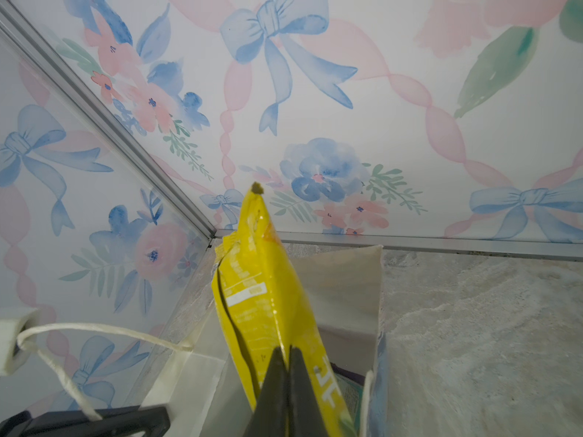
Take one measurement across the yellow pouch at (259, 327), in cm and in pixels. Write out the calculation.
Physical size ≈ 4.0 cm
Endpoints: (226, 340), (311, 309)
Size in the image = √((311 - 226)² + (340 - 309)²) = 90 px
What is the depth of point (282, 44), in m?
0.307
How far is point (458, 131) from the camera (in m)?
0.314
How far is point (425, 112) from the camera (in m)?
0.310
